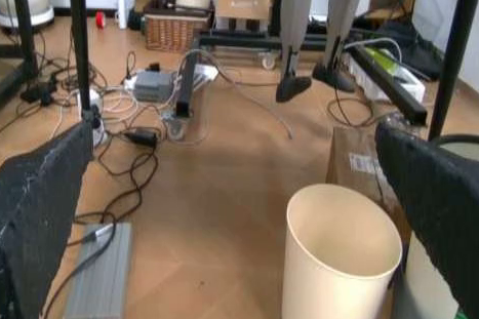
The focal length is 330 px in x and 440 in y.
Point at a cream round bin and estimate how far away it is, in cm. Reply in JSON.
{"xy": [344, 246], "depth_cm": 76.5}
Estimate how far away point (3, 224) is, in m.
0.07
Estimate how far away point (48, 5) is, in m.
2.50
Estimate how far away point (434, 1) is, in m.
2.03
